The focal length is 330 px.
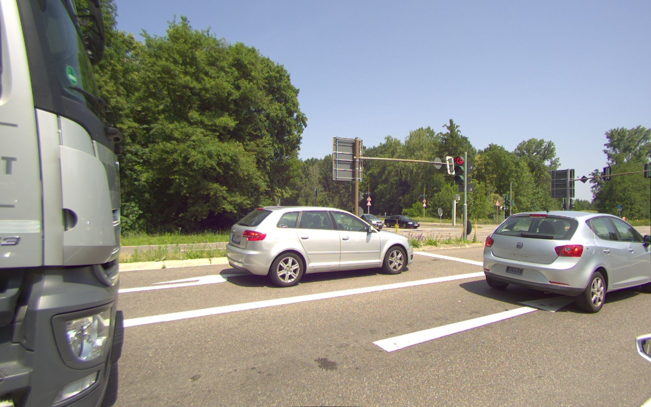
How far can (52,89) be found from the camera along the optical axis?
155 cm

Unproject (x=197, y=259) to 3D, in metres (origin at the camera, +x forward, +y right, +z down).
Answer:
(7.87, -3.07, 1.21)

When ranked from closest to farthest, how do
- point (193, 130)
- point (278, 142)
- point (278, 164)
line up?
1. point (193, 130)
2. point (278, 142)
3. point (278, 164)

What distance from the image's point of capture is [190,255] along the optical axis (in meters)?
7.96

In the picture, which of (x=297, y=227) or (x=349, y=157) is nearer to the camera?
(x=297, y=227)

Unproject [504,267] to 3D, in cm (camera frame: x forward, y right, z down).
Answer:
(536, 284, 95)

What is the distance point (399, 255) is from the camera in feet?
24.5

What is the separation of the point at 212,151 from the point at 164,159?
3070mm

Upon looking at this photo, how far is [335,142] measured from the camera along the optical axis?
76.5ft

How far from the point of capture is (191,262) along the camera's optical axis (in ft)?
25.1

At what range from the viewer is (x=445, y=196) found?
6199 centimetres

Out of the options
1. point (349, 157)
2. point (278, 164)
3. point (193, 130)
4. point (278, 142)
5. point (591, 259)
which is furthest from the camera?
point (278, 164)

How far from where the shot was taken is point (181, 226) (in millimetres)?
24933

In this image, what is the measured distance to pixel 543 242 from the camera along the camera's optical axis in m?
5.06

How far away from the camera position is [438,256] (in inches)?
370

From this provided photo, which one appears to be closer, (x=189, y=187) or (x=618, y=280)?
(x=618, y=280)

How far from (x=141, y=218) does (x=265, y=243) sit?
791 inches

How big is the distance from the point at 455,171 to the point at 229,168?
14.6 metres

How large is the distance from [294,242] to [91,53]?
461 cm

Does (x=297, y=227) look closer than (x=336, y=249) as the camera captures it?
Yes

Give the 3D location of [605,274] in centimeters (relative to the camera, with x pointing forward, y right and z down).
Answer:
(522, 434, 103)

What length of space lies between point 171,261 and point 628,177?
100865 millimetres

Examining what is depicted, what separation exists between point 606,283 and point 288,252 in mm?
5147
